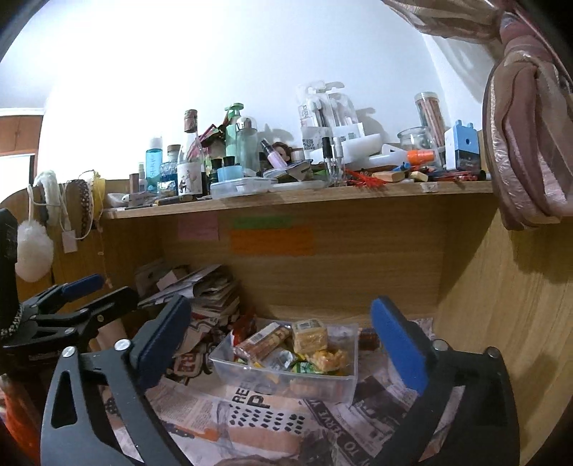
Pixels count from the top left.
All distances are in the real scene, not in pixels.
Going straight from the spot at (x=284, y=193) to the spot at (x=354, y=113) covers 10.6 inches.
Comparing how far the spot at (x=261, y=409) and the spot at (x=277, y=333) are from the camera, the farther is the spot at (x=277, y=333).
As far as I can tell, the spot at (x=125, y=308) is 4.9 inches from the camera.
